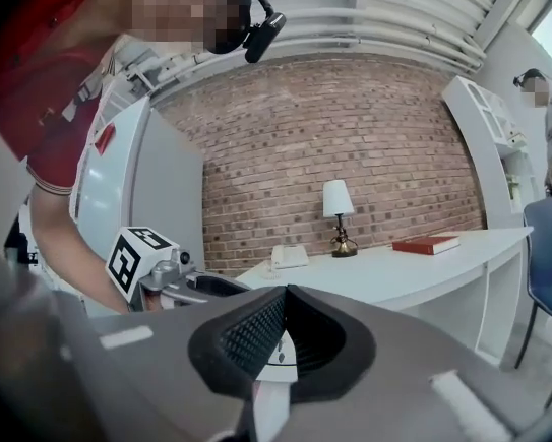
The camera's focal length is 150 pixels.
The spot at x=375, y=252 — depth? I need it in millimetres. Roughly 664 millimetres.
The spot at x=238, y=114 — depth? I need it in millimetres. Roughly 1063 millimetres.
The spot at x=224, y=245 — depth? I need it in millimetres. Roughly 989 millimetres.
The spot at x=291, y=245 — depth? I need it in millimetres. Roughly 904 millimetres.
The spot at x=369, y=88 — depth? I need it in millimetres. Roughly 870 millimetres.
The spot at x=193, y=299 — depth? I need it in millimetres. Roughly 140 millimetres.
